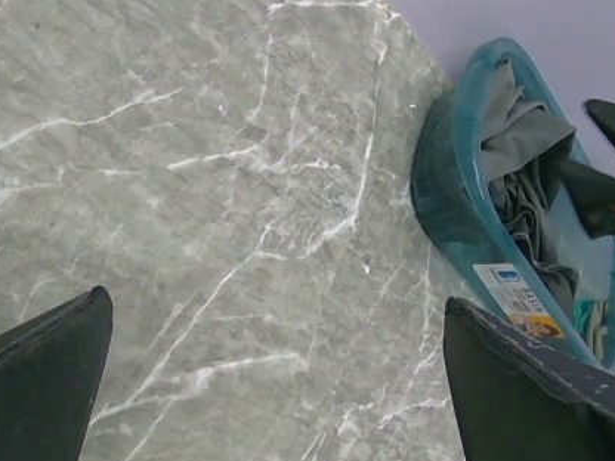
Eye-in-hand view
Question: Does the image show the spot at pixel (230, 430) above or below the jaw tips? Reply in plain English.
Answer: The spot at pixel (230, 430) appears below the jaw tips in the image.

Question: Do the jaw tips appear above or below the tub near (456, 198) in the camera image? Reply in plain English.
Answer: In the camera image, the jaw tips are below the tub near (456, 198).

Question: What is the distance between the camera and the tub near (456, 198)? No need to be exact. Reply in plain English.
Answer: About 503 millimeters.

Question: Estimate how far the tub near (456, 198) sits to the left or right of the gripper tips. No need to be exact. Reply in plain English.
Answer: 140 millimeters to the right.

